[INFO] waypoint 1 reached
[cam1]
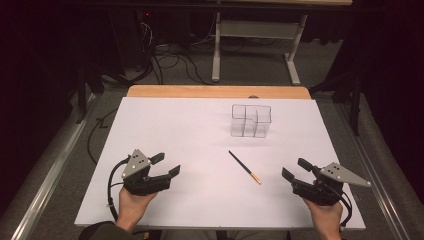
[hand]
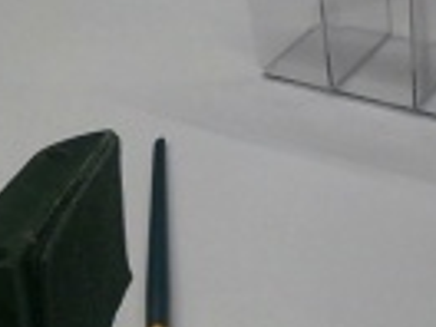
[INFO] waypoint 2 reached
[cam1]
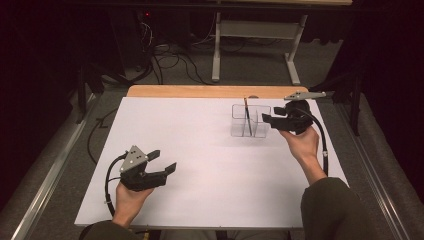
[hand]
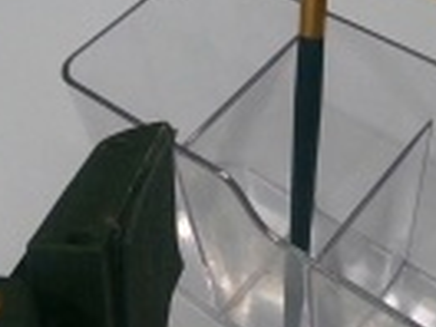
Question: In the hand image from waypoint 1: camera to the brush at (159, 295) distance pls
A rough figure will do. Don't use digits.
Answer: two hundred forty-three millimetres

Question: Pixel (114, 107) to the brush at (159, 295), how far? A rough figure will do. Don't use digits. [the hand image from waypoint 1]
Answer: one hundred thirty-four millimetres

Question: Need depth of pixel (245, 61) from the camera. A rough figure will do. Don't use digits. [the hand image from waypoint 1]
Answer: three hundred sixty-seven millimetres

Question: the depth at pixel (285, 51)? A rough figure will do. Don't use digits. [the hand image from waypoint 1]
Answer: three hundred twenty-nine millimetres

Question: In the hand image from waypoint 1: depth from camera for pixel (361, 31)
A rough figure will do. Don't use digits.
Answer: two hundred ninety-one millimetres

